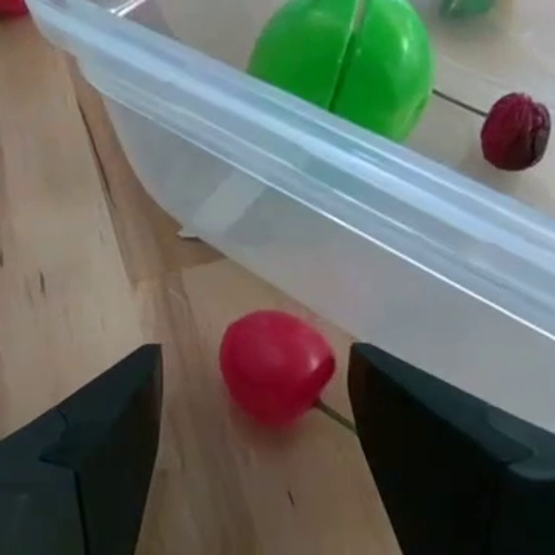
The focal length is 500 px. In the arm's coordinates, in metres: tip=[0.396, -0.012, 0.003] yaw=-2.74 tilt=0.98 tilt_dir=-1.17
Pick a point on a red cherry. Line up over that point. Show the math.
Red cherry: at (275, 352)
Going straight down, the gripper lands at: (258, 364)
Gap right in the image ≈ 0.004 m
Gap up in the image ≈ 0.002 m
Image right, in the arm's axes = (cos(yaw), sin(yaw)) = (cos(-2.74), sin(-2.74)) = (-0.920, -0.391)
Image up, in the arm's axes = (-sin(yaw), cos(yaw)) = (0.391, -0.920)
Move = gap right × image right + gap up × image up = 0.004 × (-0.920, -0.391) + 0.002 × (0.391, -0.920) = (-0.003, -0.003) m
New position = tip + move = (0.396, -0.012) + (-0.003, -0.003) = (0.393, -0.015) m
Length of the move = √((-0.003)² + (-0.003)²) = 0.004 m
Lined up before moving (within 0.02 m)? 0.004 < 0.02, so yes
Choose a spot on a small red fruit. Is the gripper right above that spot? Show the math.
Small red fruit: at (515, 133)
Going straight down, the gripper lands at: (258, 364)
Gap right in the image ≈ 0.081 m
Gap up in the image ≈ 0.073 m
Image right, in the arm's axes = (cos(yaw), sin(yaw)) = (cos(-2.74), sin(-2.74)) = (-0.920, -0.391)
Image up, in the arm's axes = (-sin(yaw), cos(yaw)) = (0.391, -0.920)
Move = gap right × image right + gap up × image up = 0.081 × (-0.920, -0.391) + 0.073 × (0.391, -0.920) = (-0.046, -0.099) m
New position = tip + move = (0.396, -0.012) + (-0.046, -0.099) = (0.350, -0.111) m
Length of the move = √((-0.046)² + (-0.099)²) = 0.109 m
Lined up (within 0.02 m)? 0.109 ≥ 0.02, so no
